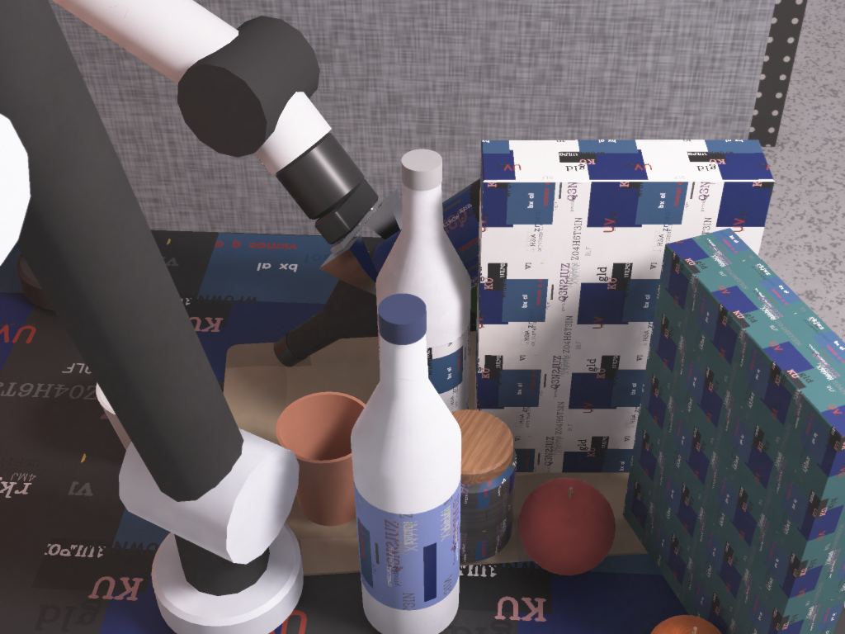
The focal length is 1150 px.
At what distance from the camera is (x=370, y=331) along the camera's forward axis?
1.02 meters

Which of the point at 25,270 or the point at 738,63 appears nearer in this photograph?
the point at 25,270

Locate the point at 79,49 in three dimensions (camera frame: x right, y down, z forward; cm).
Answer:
(-40.1, -31.3, 134.2)

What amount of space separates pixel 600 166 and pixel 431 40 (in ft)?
1.76

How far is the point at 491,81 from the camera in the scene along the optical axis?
1.33m

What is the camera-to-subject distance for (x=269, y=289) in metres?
1.21

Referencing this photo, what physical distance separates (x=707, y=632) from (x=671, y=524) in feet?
0.30

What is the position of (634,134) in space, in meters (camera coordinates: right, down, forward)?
(0.253, -0.216, 1.365)

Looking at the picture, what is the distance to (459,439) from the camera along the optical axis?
781mm

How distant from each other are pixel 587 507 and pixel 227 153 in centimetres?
41.7

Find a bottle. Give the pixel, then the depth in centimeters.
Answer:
(407, 484), 76.2 centimeters

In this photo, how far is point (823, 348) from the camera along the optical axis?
2.302 ft

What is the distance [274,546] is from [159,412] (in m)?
0.24

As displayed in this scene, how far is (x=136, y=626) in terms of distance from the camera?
0.90 m

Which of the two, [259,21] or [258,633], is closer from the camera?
[258,633]

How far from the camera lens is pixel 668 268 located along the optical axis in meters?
0.79

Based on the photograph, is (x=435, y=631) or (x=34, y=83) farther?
(x=435, y=631)

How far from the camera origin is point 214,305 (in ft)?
3.91
